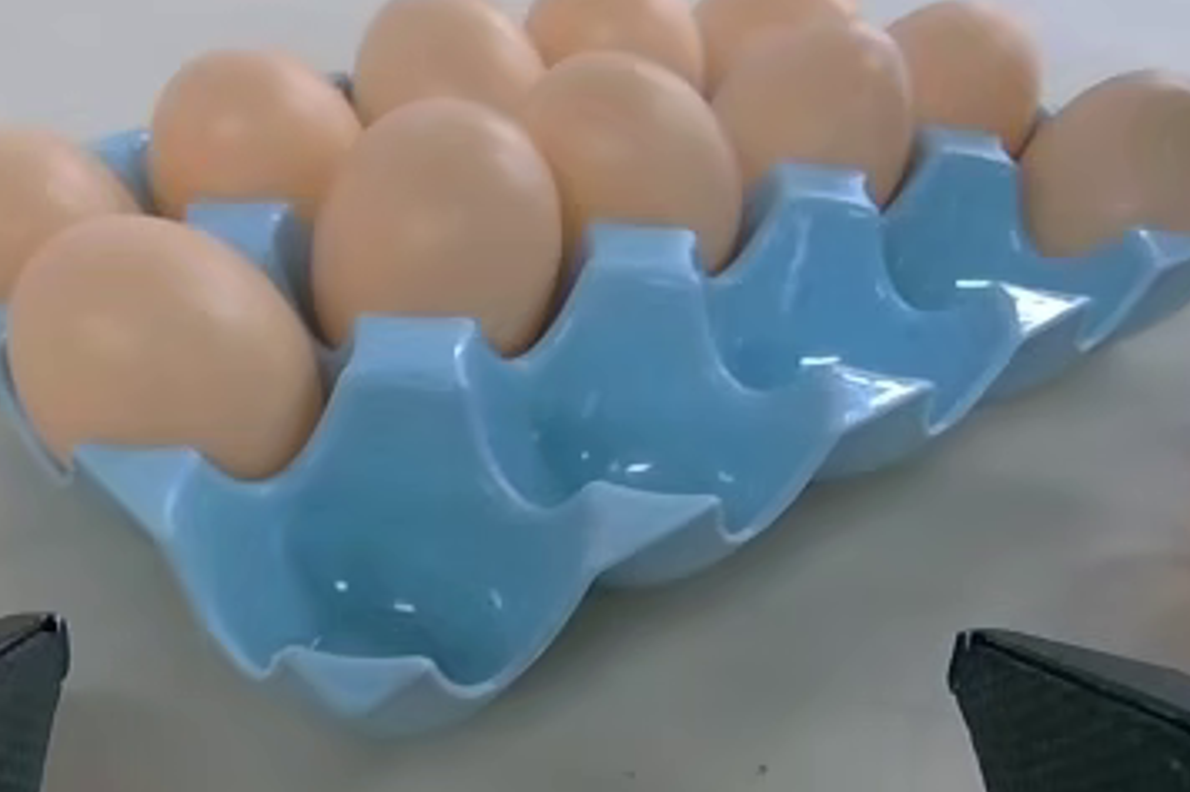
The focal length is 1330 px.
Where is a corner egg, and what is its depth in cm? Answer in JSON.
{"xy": [148, 342], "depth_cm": 17.0}
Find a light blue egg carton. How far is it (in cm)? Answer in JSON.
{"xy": [389, 579], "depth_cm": 17.7}
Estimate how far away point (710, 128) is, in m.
0.218
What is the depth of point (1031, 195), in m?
0.250
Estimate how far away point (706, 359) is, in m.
0.200
